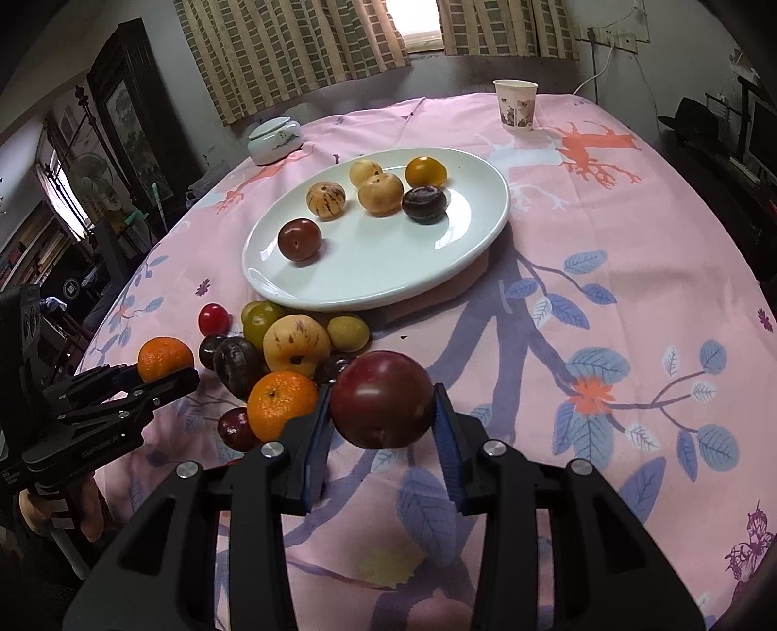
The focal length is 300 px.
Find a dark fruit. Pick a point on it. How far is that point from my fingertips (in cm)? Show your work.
Where the fingertips would meet: pixel (387, 399), depth ≈ 12.9 cm
Dark fruit: pixel (381, 406), depth ≈ 10.1 cm
Ahead = object depth − fingertip depth = 10.1 − 12.9 = -2.8 cm
Right of the fingertips ≈ -0.2 cm
Down from the fingertips ≈ -0.5 cm
Distance = √(ahead² + right² + down²) = √((-2.8)² + (-0.2)² + (-0.5)²) = 2.9 cm
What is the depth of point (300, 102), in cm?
103.8
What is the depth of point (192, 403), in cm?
20.6
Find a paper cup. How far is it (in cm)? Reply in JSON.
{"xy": [516, 95], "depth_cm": 32.4}
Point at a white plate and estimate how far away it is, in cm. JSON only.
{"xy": [370, 261], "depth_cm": 24.7}
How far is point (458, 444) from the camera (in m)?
0.079
